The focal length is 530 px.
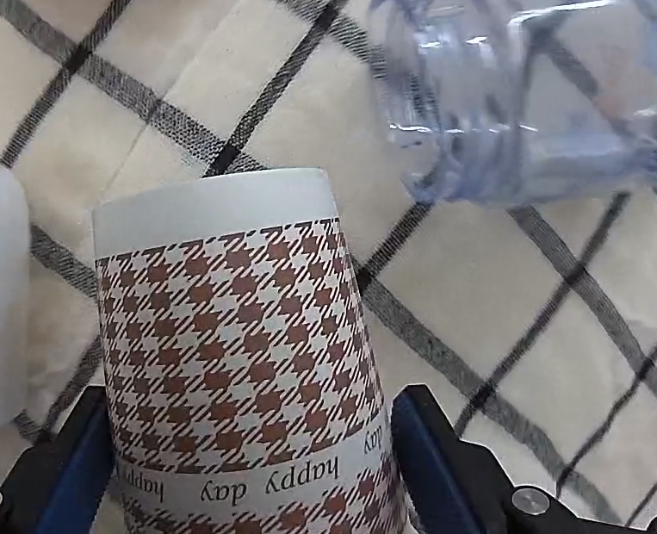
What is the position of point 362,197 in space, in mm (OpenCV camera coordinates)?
(11, -21, 160)

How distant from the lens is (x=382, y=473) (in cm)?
9.4

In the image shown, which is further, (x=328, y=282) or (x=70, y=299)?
(x=70, y=299)

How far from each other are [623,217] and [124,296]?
0.572 ft

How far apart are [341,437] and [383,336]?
0.082 metres

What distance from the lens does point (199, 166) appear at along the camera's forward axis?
0.150 meters

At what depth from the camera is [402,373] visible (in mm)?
170

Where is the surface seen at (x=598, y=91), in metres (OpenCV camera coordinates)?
(0.064, -0.039, 0.107)

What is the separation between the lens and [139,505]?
8.8 centimetres

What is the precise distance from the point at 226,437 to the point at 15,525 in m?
0.037

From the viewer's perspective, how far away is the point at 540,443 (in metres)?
0.184

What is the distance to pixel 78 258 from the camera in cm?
14.7

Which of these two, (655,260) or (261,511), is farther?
(655,260)

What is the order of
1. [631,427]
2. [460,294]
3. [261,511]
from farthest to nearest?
[631,427], [460,294], [261,511]

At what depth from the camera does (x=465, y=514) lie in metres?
0.077

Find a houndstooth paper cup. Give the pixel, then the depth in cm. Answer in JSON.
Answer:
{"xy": [248, 408], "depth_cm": 8.1}

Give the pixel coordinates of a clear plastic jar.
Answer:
(585, 81)

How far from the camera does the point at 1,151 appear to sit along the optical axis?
5.43 inches

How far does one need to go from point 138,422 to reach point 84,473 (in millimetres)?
15
